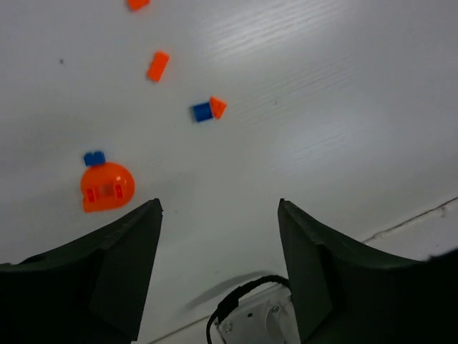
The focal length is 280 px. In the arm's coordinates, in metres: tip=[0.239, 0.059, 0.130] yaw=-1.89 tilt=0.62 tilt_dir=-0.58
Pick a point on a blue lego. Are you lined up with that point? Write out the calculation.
Blue lego: at (93, 159)
Going straight down, the gripper lands at: (199, 155)
Gap right in the image ≈ -0.095 m
Gap up in the image ≈ 0.003 m
Image right, in the arm's axes = (cos(yaw), sin(yaw)) = (cos(-1.89), sin(-1.89)) = (-0.314, -0.949)
Image up, in the arm's axes = (-sin(yaw), cos(yaw)) = (0.949, -0.314)
Move = gap right · image right + gap up · image up = -0.095 · (-0.314, -0.949) + 0.003 · (0.949, -0.314) = (0.033, 0.089) m
Goal = tip + move = (0.239, 0.059) + (0.033, 0.089) = (0.272, 0.148) m
Distance to move = √(0.033² + 0.089²) = 0.095 m
Lined up (within 0.02 m)? 0.095 ≥ 0.02, so no
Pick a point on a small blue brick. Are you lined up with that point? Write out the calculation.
Small blue brick: at (202, 110)
Going straight down, the gripper lands at: (199, 155)
Gap right in the image ≈ 0.004 m
Gap up in the image ≈ 0.043 m
Image right, in the arm's axes = (cos(yaw), sin(yaw)) = (cos(-1.89), sin(-1.89)) = (-0.314, -0.949)
Image up, in the arm's axes = (-sin(yaw), cos(yaw)) = (0.949, -0.314)
Move = gap right · image right + gap up · image up = 0.004 · (-0.314, -0.949) + 0.043 · (0.949, -0.314) = (0.040, -0.017) m
Goal = tip + move = (0.239, 0.059) + (0.040, -0.017) = (0.279, 0.042) m
Distance to move = √(0.040² + (-0.017)²) = 0.043 m
Lined up (within 0.02 m)? 0.043 ≥ 0.02, so no
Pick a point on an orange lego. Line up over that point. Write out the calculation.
Orange lego: at (161, 57)
Going straight down, the gripper lands at: (199, 155)
Gap right in the image ≈ -0.030 m
Gap up in the image ≈ 0.088 m
Image right, in the arm's axes = (cos(yaw), sin(yaw)) = (cos(-1.89), sin(-1.89)) = (-0.314, -0.949)
Image up, in the arm's axes = (-sin(yaw), cos(yaw)) = (0.949, -0.314)
Move = gap right · image right + gap up · image up = -0.030 · (-0.314, -0.949) + 0.088 · (0.949, -0.314) = (0.093, 0.001) m
Goal = tip + move = (0.239, 0.059) + (0.093, 0.001) = (0.332, 0.060) m
Distance to move = √(0.093² + 0.001²) = 0.093 m
Already lined up (within 0.02 m)? 0.093 ≥ 0.02, so no
